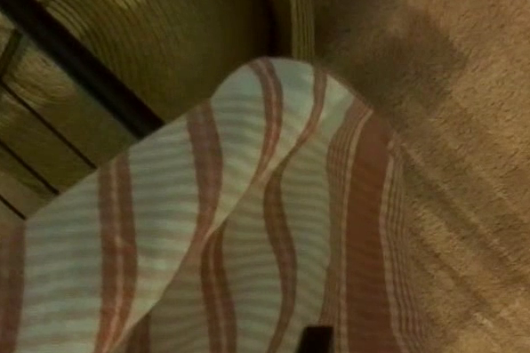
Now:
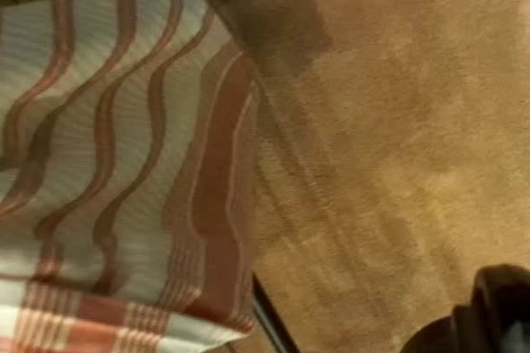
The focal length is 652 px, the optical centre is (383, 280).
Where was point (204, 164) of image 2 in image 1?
[354, 291]
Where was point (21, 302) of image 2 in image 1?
out of view
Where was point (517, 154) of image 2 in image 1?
out of view
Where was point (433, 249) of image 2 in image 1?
out of view
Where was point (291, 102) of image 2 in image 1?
[439, 152]
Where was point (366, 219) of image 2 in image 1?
out of view
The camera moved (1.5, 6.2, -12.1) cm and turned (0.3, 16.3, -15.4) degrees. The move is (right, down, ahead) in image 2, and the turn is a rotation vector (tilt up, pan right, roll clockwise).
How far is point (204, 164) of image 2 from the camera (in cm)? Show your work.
Match in image 1: (354, 291)
Lens distortion: small
Corrected for the turn = (354, 291) rotated by (-0.3, -16.3, 15.4) degrees = (160, 261)
Shift in y = 261 - 164 = 97 px
Pixels from centre = 261 - 280 = -19 px
Depth = (focal length × move down - pixels from centre × move ahead) / shift = (652 × 6.2 - (-19) × (-12.1)) / 97 = (4042.4 - 229.9) / 97 = 3812.5 / 97 = 39.3 cm
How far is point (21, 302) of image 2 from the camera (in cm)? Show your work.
Match in image 1: out of view, so can't triangulate
Depth by eye ≈ 25.3 cm
